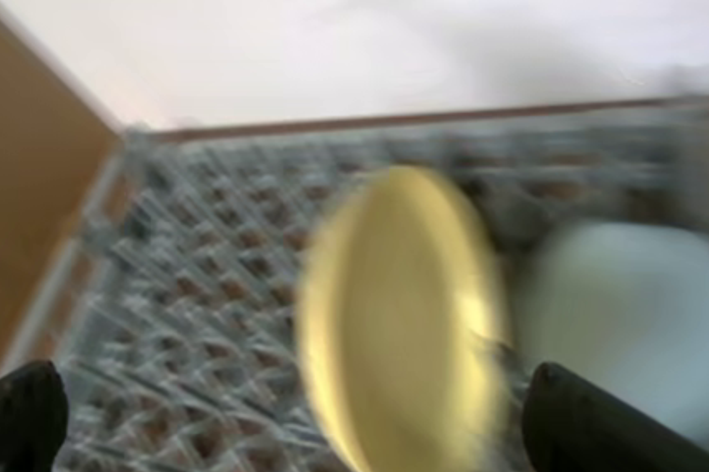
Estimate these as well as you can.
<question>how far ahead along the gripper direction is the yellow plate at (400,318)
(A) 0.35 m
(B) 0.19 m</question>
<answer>B</answer>
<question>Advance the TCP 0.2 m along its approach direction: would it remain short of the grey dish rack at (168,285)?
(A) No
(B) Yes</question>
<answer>B</answer>
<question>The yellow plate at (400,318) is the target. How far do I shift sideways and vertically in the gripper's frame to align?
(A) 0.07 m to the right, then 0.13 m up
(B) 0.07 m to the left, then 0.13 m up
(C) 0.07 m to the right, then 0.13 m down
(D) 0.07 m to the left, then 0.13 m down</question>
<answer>C</answer>
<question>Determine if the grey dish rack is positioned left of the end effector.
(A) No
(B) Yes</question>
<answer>B</answer>
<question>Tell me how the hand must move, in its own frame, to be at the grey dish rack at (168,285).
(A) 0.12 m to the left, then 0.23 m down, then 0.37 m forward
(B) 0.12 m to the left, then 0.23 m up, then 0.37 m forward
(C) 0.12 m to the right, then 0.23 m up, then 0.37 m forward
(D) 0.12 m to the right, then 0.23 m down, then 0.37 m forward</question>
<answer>A</answer>
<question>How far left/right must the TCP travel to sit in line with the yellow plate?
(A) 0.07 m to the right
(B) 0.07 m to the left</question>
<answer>A</answer>
